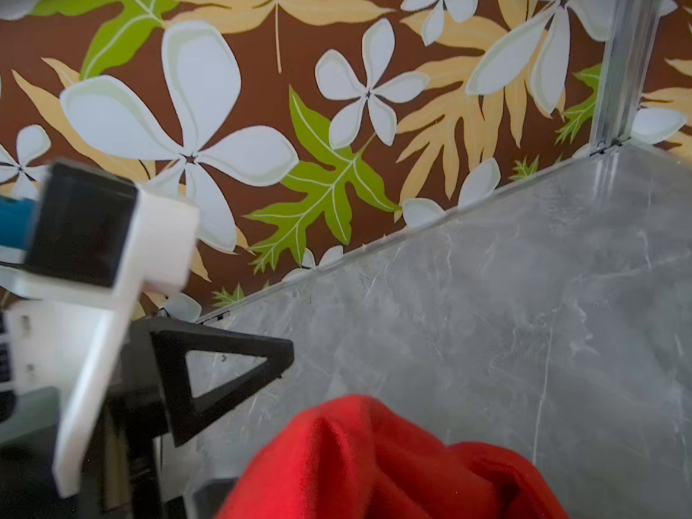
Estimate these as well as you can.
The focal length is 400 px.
Depth check: which is nearer the camera, the spot at x=479, y=41 or the spot at x=480, y=420? The spot at x=480, y=420
Is the spot at x=544, y=59 in front of the spot at x=583, y=378, as seen from the camera? No
Next: the spot at x=375, y=40 or the spot at x=111, y=403, which is closer to the camera? The spot at x=111, y=403
What's the distance to the spot at x=207, y=174 from the camera position? 47.5 cm
Estimate, in the real 3D scene, the distance from the spot at x=375, y=40 to the spot at x=583, y=378. 38.9 cm
